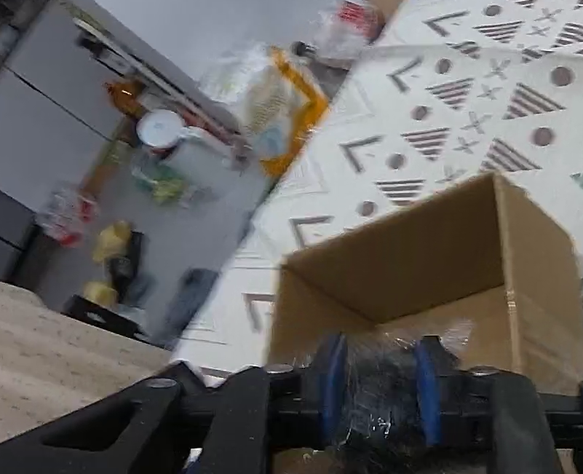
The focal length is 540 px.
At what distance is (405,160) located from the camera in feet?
1.40

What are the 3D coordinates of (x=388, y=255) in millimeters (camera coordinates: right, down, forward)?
(54, 10, 300)

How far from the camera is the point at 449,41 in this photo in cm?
44.7

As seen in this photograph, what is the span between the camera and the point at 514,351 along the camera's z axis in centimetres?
18.1

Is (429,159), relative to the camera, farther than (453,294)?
Yes

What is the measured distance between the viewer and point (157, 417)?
8.2cm

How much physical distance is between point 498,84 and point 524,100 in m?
0.03

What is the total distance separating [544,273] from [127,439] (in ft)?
0.66

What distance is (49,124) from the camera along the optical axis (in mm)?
2245

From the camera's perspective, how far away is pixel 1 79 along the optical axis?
2068 mm

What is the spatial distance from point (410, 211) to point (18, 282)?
305.5 centimetres

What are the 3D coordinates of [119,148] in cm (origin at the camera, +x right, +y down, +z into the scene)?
(-79.2, -39.1, 236.8)

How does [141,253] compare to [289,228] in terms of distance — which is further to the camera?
[141,253]

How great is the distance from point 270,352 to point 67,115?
2297 millimetres

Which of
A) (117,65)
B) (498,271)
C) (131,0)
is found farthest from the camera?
(117,65)

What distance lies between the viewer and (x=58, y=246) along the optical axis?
2506 millimetres

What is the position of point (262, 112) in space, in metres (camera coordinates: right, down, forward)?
(-0.072, -0.288, 1.249)

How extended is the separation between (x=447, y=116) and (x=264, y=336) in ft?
0.77

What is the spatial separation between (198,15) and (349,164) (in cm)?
97.9

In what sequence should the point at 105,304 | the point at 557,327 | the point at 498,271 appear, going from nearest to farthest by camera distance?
the point at 557,327
the point at 498,271
the point at 105,304

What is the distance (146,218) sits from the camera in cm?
188.0

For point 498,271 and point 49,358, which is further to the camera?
point 49,358

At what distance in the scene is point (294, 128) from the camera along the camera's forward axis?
1287mm
